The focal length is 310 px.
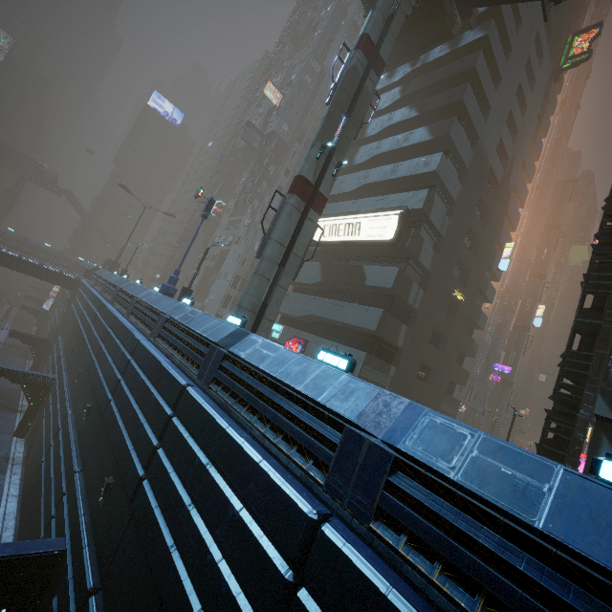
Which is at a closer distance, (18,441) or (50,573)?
(50,573)

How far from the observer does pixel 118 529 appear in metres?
9.09

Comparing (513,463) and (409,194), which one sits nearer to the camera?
(513,463)

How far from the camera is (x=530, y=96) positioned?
97.7 feet

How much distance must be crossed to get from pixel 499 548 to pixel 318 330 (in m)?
21.4

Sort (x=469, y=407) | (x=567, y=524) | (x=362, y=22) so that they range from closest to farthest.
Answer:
(x=567, y=524), (x=469, y=407), (x=362, y=22)

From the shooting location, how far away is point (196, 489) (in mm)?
6980

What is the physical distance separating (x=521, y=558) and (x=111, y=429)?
13.3 meters

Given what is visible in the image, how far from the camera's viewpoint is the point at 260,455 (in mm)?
6184

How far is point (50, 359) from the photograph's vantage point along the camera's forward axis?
1194 inches

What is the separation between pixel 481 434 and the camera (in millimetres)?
4582

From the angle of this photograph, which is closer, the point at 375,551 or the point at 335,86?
the point at 375,551

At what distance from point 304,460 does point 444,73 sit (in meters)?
30.6

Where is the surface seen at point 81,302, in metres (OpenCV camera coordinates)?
(-22.10, -0.33, 30.16)

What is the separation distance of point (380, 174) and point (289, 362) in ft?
72.7

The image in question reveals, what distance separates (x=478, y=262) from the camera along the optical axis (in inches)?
1098

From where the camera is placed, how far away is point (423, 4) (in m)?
22.8

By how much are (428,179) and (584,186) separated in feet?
247

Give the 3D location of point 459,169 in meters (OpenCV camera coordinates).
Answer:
(12.12, -10.76, 24.17)

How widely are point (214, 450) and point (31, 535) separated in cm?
1479

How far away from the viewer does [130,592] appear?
7.52m

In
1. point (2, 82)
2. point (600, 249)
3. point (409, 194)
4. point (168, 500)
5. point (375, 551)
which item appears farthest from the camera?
point (2, 82)

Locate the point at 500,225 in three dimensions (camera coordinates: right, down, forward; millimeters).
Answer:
(18989, -7885, 29859)
